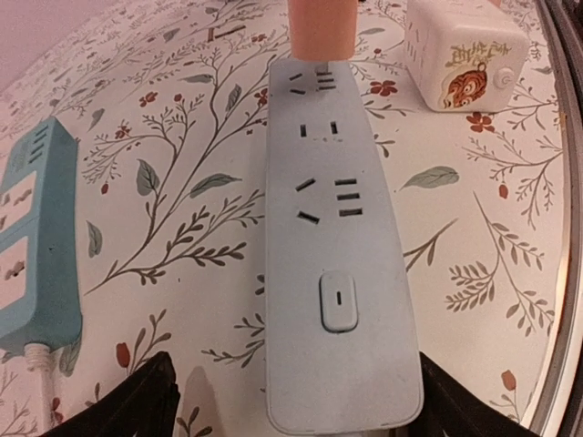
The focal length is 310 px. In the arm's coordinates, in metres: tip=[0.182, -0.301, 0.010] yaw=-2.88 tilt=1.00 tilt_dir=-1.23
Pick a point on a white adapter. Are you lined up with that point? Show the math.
White adapter: at (344, 366)
Where the gripper would land, going straight down: (290, 373)
Error right in the picture ≈ 0.017 m
Error up in the picture ≈ 0.001 m
Picture right, in the arm's axes = (cos(yaw), sin(yaw)) = (cos(-2.88), sin(-2.88)) = (-0.966, -0.259)
Picture up, in the arm's axes = (-sin(yaw), cos(yaw)) = (0.259, -0.966)
Move = error right × picture right + error up × picture up = 0.017 × (-0.966, -0.259) + 0.001 × (0.259, -0.966) = (-0.016, -0.005) m
New position = tip + move = (0.182, -0.301) + (-0.016, -0.005) = (0.166, -0.306) m
Length of the move = √((-0.016)² + (-0.005)²) = 0.017 m
Lined up (within 0.02 m)? 0.017 < 0.02, so yes
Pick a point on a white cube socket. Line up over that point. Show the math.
White cube socket: at (466, 49)
Where the gripper would land, going straight down: (290, 373)
Error right in the picture ≈ 0.092 m
Error up in the picture ≈ 0.127 m
Picture right, in the arm's axes = (cos(yaw), sin(yaw)) = (cos(-2.88), sin(-2.88)) = (-0.966, -0.259)
Picture up, in the arm's axes = (-sin(yaw), cos(yaw)) = (0.259, -0.966)
Move = error right × picture right + error up × picture up = 0.092 × (-0.966, -0.259) + 0.127 × (0.259, -0.966) = (-0.056, -0.147) m
New position = tip + move = (0.182, -0.301) + (-0.056, -0.147) = (0.126, -0.448) m
Length of the move = √((-0.056)² + (-0.147)²) = 0.157 m
Lined up to begin with (within 0.02 m)? 0.157 ≥ 0.02, so no
